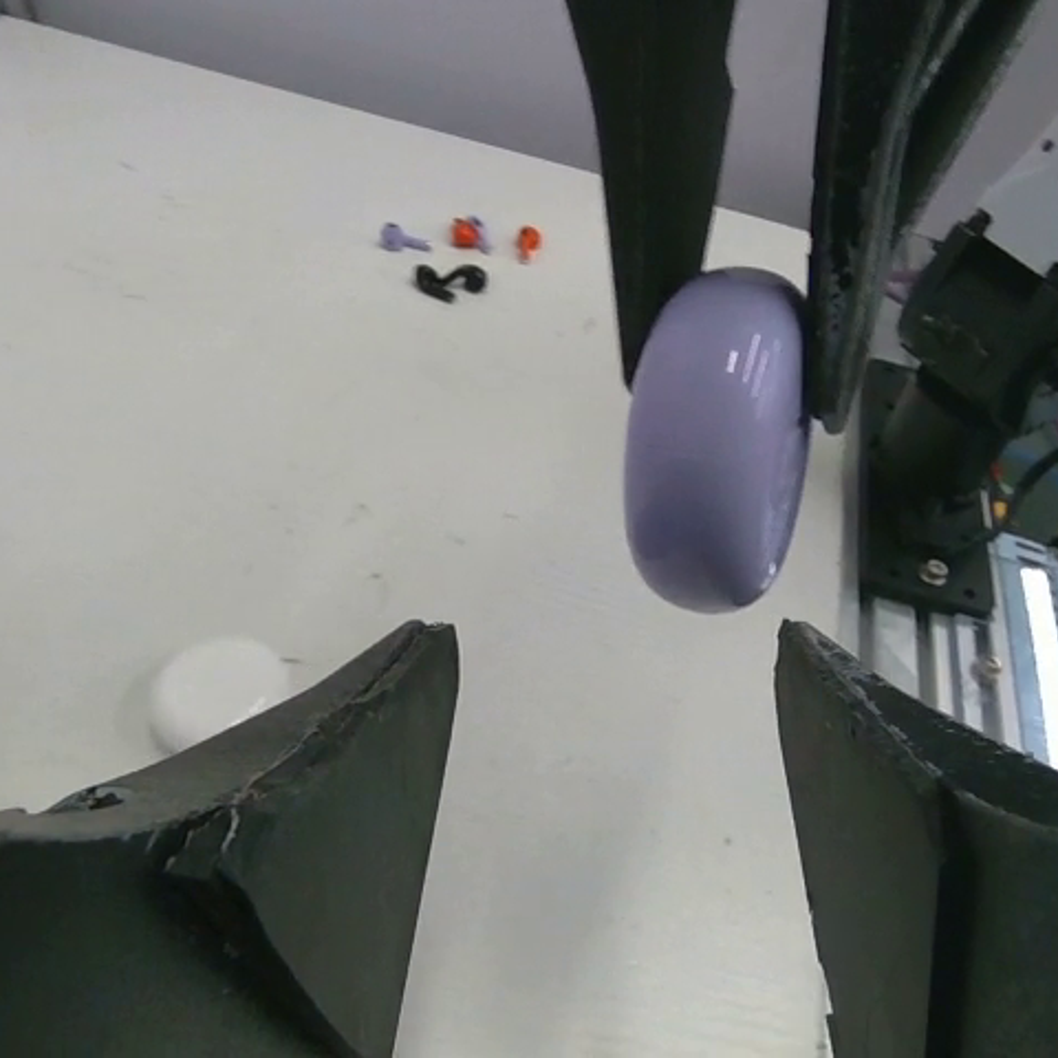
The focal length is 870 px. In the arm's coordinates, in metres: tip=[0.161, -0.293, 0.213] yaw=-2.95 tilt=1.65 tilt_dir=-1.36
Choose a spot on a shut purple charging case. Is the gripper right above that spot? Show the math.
Shut purple charging case: at (719, 441)
Spot straight below the gripper: (612, 642)
Gap right in the image ≈ 0.005 m
Gap up in the image ≈ -0.009 m, after correcting for the viewing angle (in raw pixels, the point is above the landing spot)
Image right, in the arm's axes = (cos(yaw), sin(yaw)) = (cos(-2.95), sin(-2.95)) = (-0.982, -0.190)
Image up, in the arm's axes = (-sin(yaw), cos(yaw)) = (0.190, -0.982)
Move = gap right × image right + gap up × image up = 0.005 × (-0.982, -0.190) + (-0.009) × (0.190, -0.982) = (-0.007, 0.008) m
Target = tip + move = (0.161, -0.293) + (-0.007, 0.008) = (0.154, -0.285) m
Length of the move = √((-0.007)² + 0.008²) = 0.011 m
Lined up (within 0.02 m)? 0.011 < 0.02, so yes
